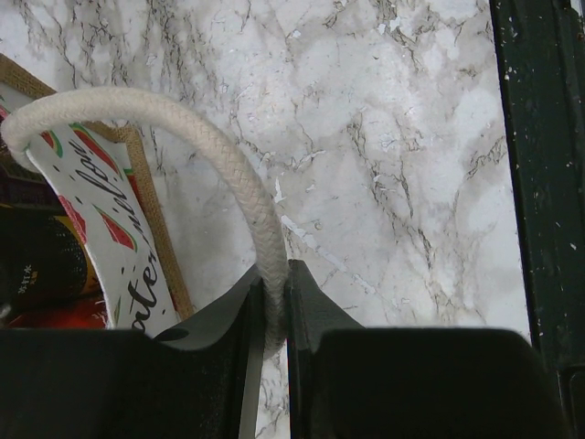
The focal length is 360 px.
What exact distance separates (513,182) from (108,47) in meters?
0.347

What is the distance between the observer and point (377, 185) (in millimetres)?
274

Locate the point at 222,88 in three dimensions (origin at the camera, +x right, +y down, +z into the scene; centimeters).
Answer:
(-6.0, -11.1, 29.1)

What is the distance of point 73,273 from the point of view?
0.625ft

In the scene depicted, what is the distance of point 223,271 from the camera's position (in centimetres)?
28.1

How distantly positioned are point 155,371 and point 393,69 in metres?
0.292

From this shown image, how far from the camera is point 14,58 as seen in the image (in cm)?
31.1

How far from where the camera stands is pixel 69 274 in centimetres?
18.8

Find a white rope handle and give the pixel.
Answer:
[228,174]

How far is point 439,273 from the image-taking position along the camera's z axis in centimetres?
26.6

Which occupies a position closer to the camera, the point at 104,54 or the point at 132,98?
the point at 132,98

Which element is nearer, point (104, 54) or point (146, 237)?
point (146, 237)

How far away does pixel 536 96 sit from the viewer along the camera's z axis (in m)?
0.267

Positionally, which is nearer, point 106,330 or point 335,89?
point 106,330

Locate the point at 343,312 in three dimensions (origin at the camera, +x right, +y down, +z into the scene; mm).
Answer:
(12, 23, 92)

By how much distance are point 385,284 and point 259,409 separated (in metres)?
0.135

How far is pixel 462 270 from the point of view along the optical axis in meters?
0.264

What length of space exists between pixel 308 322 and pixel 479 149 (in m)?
0.243
